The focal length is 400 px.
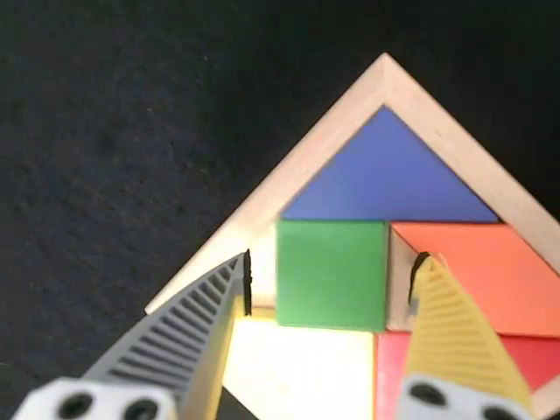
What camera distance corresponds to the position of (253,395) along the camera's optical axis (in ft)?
0.488

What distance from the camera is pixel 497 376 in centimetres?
7.9

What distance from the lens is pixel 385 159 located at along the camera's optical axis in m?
0.118

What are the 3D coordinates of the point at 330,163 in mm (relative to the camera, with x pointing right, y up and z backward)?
(18, 13, -122)

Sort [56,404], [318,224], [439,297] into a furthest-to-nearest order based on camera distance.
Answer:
1. [318,224]
2. [439,297]
3. [56,404]

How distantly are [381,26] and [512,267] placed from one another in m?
0.081

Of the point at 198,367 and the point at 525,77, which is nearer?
the point at 198,367

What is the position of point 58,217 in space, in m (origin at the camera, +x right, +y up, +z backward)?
(-0.077, -0.004, -0.146)

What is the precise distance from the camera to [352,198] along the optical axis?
0.401 feet

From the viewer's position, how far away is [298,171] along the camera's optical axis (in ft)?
0.411

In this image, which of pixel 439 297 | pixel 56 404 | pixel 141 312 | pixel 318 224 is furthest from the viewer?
pixel 141 312

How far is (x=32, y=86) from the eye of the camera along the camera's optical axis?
13.6 centimetres

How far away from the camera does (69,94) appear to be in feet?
0.441

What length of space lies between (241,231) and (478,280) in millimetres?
75

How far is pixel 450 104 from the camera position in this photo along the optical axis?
11.7 centimetres

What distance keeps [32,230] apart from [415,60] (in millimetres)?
144

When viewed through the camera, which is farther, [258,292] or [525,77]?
[258,292]

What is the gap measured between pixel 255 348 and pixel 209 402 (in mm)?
56

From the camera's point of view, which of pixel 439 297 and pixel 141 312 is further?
pixel 141 312

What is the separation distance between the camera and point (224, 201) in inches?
5.30

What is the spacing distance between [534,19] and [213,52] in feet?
0.301

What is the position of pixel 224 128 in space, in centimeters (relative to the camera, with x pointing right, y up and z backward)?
(-1.5, 2.5, -12.9)

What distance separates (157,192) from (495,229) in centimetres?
10.8
